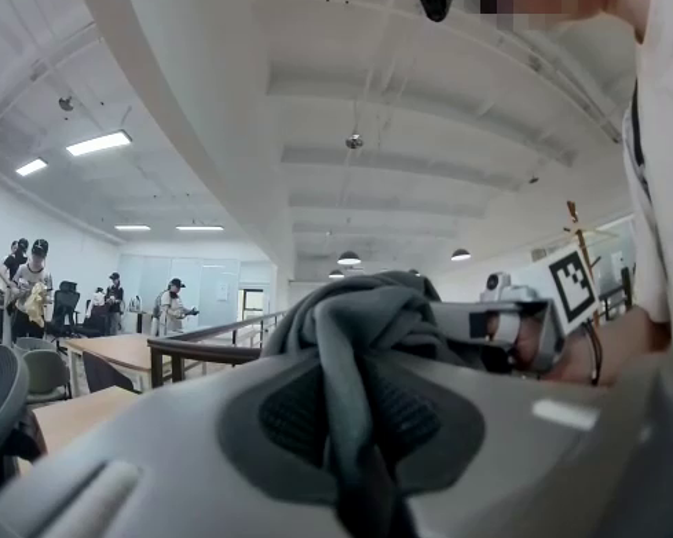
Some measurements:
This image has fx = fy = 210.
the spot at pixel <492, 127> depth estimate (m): 2.28
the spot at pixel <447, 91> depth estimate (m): 1.90
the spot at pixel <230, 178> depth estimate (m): 1.59
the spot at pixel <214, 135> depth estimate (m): 1.16
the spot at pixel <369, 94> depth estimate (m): 2.03
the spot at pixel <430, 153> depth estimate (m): 3.24
